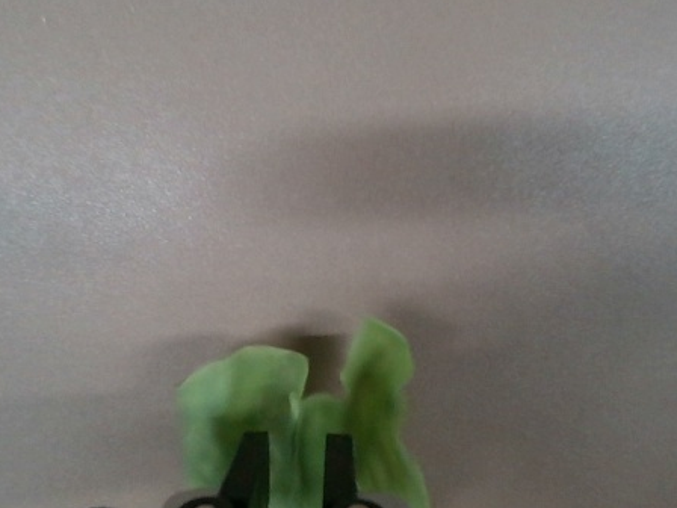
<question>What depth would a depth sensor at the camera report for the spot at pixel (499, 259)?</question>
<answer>202 millimeters or so.</answer>
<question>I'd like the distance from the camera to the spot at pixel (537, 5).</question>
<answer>Around 194 millimeters.</answer>
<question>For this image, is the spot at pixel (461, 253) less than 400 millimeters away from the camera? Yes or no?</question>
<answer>Yes.</answer>
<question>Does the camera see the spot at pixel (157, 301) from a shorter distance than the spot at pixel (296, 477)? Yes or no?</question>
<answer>No.</answer>
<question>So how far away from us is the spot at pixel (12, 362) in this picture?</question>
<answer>That's 199 millimeters.</answer>
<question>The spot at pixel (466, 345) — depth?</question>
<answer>Roughly 205 millimeters.</answer>
